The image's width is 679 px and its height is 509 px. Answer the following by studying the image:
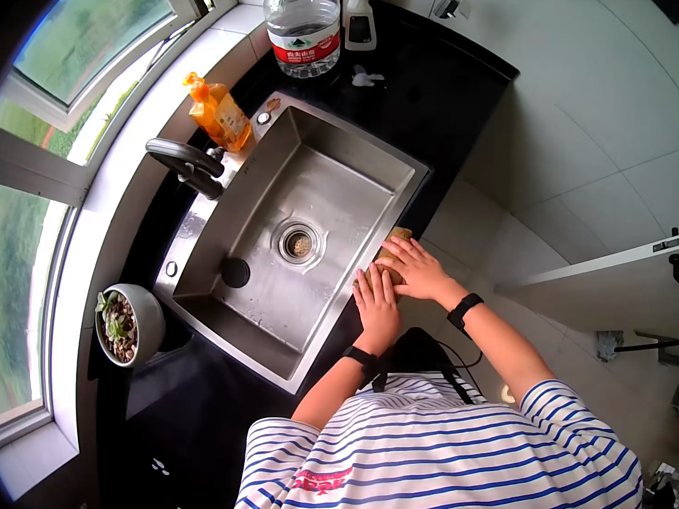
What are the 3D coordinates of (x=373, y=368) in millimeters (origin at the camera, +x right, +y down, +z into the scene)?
(56, 198, 463)

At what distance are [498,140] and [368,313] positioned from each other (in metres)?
0.842

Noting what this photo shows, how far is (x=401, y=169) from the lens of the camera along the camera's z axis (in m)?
0.660

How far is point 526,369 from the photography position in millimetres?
313

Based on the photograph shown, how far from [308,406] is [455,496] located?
0.294 meters

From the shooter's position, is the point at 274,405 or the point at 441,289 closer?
the point at 441,289

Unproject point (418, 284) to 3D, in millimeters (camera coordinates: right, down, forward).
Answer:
(152, 56, 527)

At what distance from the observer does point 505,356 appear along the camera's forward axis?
0.352 metres

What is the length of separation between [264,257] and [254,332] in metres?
0.218

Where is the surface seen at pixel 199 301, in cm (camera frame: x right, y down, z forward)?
(-42.1, 12.8, 75.9)

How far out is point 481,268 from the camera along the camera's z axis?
135.6 cm

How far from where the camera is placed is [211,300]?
2.653ft

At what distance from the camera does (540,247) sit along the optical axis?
1256 millimetres

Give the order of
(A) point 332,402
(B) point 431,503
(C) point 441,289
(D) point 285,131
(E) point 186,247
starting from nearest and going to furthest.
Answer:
(B) point 431,503, (A) point 332,402, (C) point 441,289, (E) point 186,247, (D) point 285,131

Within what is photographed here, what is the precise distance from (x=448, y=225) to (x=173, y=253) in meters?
1.262

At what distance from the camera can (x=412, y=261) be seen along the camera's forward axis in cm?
55.3

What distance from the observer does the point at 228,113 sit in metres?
0.527

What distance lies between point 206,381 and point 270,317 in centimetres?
27.2

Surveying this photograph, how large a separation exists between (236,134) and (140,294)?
434mm

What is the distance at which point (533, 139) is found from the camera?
766mm

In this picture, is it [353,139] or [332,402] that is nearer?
[332,402]

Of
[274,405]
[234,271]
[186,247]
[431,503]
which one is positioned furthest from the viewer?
[234,271]

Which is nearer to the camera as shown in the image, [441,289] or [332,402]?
[332,402]
